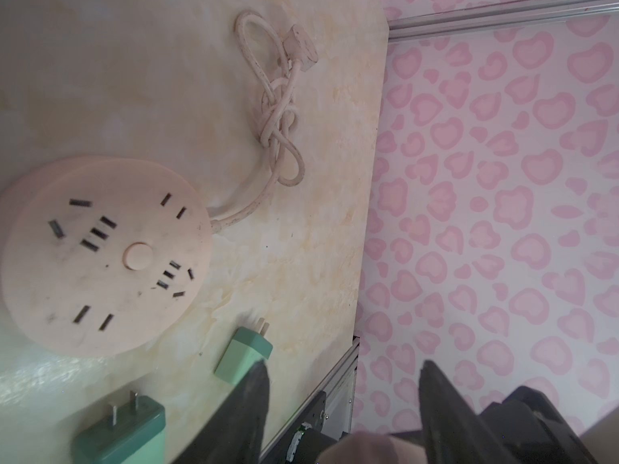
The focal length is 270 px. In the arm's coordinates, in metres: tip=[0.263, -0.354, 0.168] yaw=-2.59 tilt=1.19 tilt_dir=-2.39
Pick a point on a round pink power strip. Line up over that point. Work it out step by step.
Round pink power strip: pixel (92, 249)
Going straight down, the gripper lands at: (116, 298)
Error right in the picture ≈ -0.005 m
Error up in the picture ≈ 0.029 m
Picture right, in the arm's axes = (cos(yaw), sin(yaw)) = (cos(-2.59), sin(-2.59)) = (-0.852, -0.524)
Picture up, in the arm's axes = (-sin(yaw), cos(yaw)) = (0.524, -0.852)
Move = error right * picture right + error up * picture up = -0.005 * (-0.852, -0.524) + 0.029 * (0.524, -0.852) = (0.019, -0.022) m
New position = tip + move = (0.263, -0.354) + (0.019, -0.022) = (0.282, -0.376) m
Distance to move = sqrt(0.019^2 + (-0.022)^2) = 0.029 m
Lined up already (within 0.02 m)? 0.029 >= 0.02, so no
